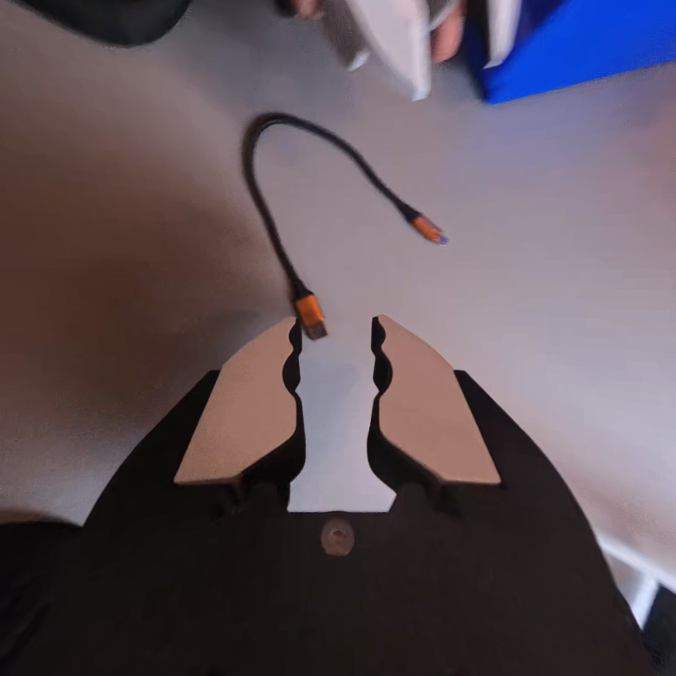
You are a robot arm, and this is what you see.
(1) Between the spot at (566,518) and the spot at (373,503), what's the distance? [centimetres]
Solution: 16.0
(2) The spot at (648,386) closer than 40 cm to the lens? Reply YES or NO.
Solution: YES
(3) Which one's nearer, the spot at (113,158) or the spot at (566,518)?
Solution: spot at (566,518)
